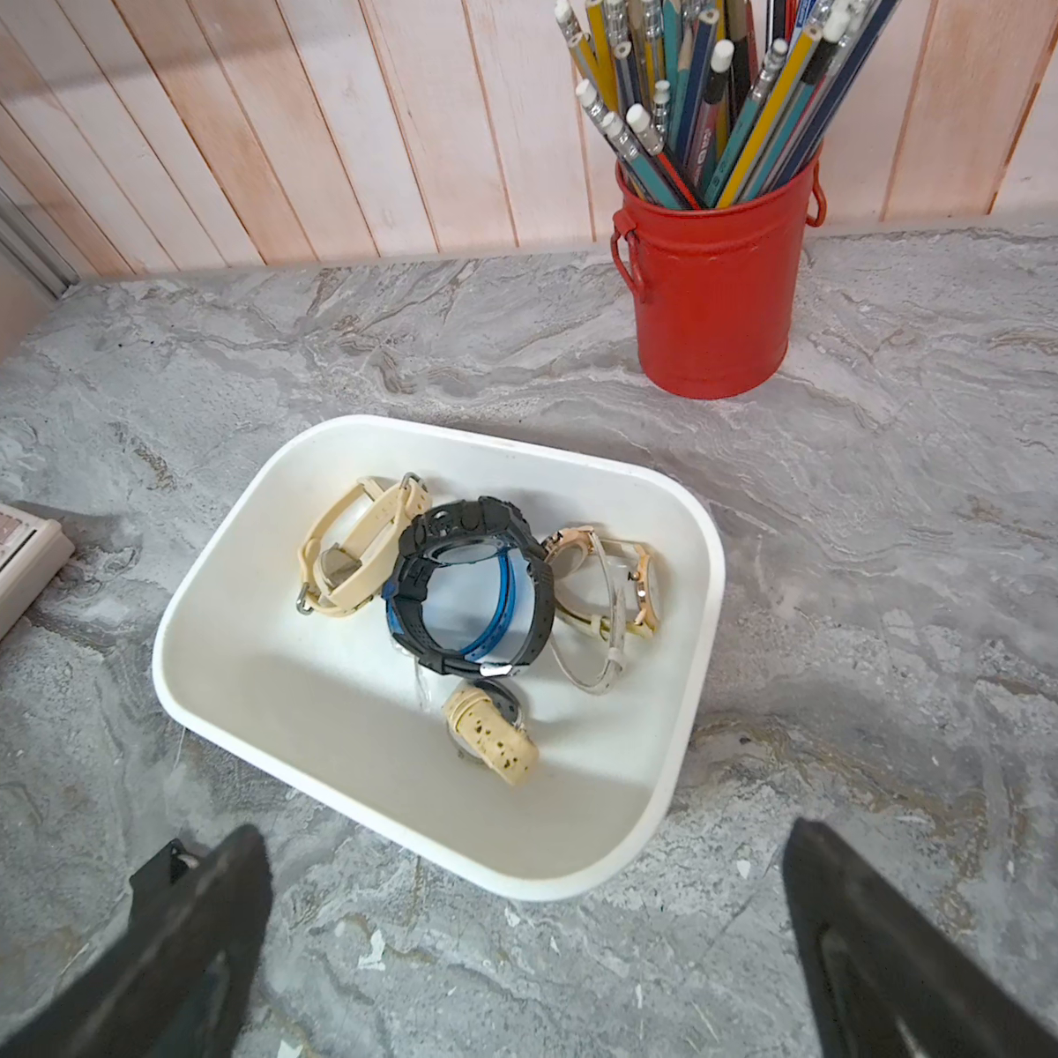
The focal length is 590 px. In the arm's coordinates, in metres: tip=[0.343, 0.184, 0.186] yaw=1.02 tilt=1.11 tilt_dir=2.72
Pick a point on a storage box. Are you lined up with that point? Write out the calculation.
Storage box: pixel (364, 723)
Going straight down, the gripper lands at: (648, 937)
Error right in the image ≈ -0.134 m
Error up in the image ≈ 0.087 m
Image right, in the arm's axes = (cos(yaw), sin(yaw)) = (cos(1.02), sin(1.02)) = (0.523, 0.852)
Image up, in the arm's axes = (-sin(yaw), cos(yaw)) = (-0.852, 0.523)
Move = error right × image right + error up × image up = -0.134 × (0.523, 0.852) + 0.087 × (-0.852, 0.523) = (-0.144, -0.069) m
New position = tip + move = (0.343, 0.184) + (-0.144, -0.069) = (0.199, 0.115) m
Length of the move = √((-0.144)² + (-0.069)²) = 0.160 m
Lined up (within 0.02 m)? 0.160 ≥ 0.02, so no
